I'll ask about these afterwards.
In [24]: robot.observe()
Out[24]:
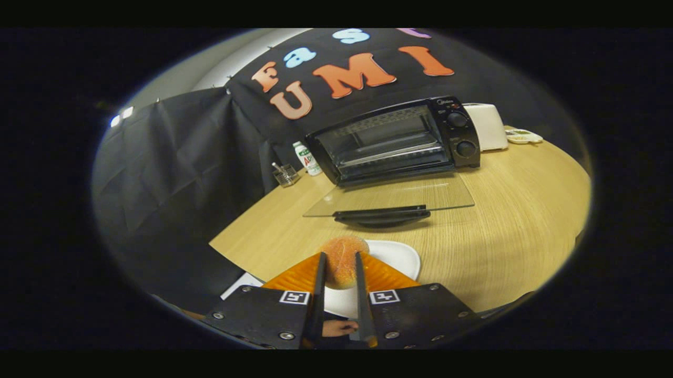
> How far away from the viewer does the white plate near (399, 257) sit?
175 millimetres.
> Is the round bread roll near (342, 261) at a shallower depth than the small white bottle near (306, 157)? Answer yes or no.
Yes.
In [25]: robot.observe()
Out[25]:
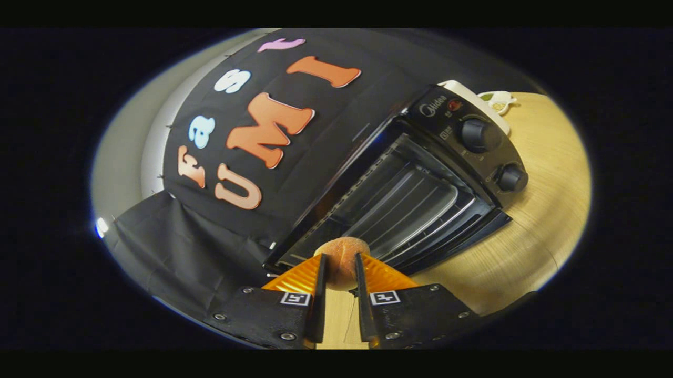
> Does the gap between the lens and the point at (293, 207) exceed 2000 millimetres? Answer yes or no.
No.
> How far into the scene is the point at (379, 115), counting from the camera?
459 millimetres.
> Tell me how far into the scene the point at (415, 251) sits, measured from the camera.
171 millimetres.
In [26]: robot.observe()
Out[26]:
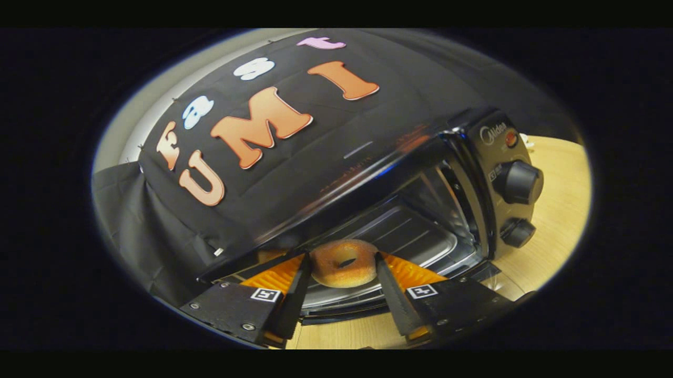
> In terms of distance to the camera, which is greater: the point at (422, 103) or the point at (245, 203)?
The point at (245, 203).
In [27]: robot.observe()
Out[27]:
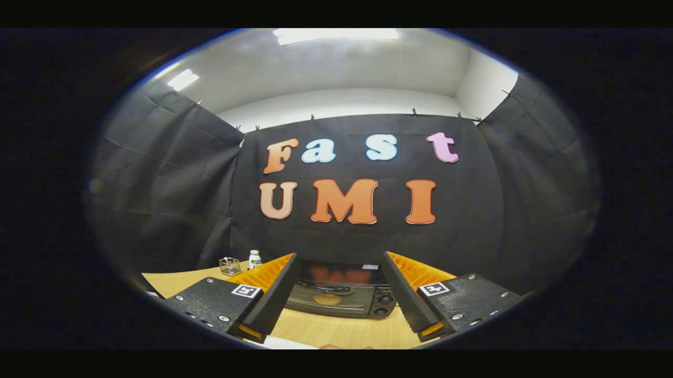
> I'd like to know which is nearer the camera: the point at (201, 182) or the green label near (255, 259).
The green label near (255, 259).
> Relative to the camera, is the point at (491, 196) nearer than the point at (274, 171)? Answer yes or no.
Yes.
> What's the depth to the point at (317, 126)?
1002 millimetres.
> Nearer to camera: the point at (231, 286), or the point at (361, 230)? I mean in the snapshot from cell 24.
The point at (361, 230).
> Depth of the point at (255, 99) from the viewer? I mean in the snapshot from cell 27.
1976 millimetres.
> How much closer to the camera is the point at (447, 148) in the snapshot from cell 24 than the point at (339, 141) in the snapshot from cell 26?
220 millimetres.
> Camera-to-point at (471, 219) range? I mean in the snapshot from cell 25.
139 millimetres.
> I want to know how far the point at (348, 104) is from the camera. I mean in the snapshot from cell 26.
425 millimetres.
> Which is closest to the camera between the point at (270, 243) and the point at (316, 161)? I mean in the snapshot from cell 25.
The point at (316, 161).
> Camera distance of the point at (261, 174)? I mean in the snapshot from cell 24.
1033 millimetres.
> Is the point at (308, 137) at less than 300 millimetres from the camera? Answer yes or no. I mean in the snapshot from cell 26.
No.
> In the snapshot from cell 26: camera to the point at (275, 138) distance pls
460 millimetres.
